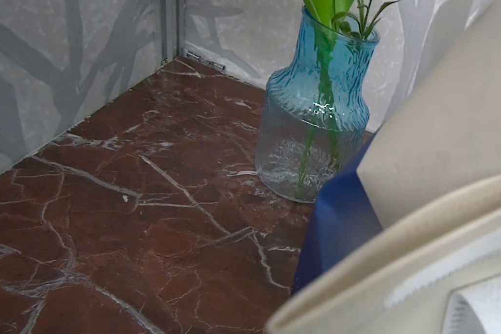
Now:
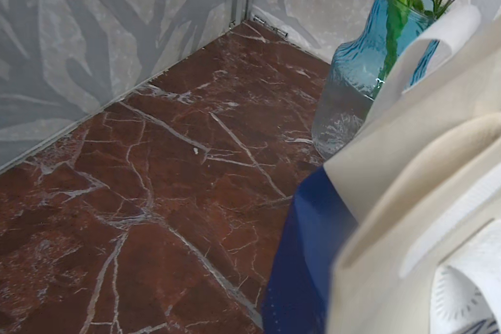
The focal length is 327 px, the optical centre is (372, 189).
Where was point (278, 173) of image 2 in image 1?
[221, 210]
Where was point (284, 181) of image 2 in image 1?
[227, 217]
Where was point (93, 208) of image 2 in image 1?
[0, 279]
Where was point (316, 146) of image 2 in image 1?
[261, 177]
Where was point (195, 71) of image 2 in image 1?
[122, 114]
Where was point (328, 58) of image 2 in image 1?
[265, 87]
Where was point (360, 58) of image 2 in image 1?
[293, 83]
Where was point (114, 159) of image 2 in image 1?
[26, 220]
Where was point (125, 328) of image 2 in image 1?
out of view
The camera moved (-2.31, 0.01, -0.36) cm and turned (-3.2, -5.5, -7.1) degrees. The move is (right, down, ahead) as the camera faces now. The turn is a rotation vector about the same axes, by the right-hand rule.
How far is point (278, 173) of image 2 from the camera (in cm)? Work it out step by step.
Match in image 1: (221, 210)
Lens distortion: small
With the camera's turn undone = (221, 210) rotated by (3.2, 5.5, 7.1) degrees = (257, 175)
Parallax in x = 257 − 278 = -21 px
Pixels from centre = 257 − 372 = -115 px
Depth = (focal length × move right − pixels from centre × move ahead) ÷ parallax = (327 × (-2.31) − (-115) × (-0.36)) ÷ (-21) = (-755.37 − 41.4) ÷ (-21) = -796.77 ÷ (-21) = 37.9 cm
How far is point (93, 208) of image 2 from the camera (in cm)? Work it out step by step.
Match in image 1: (0, 279)
Lens distortion: small, but non-square pixels can throw off triangulation
Depth by eye ≈ 27.8 cm
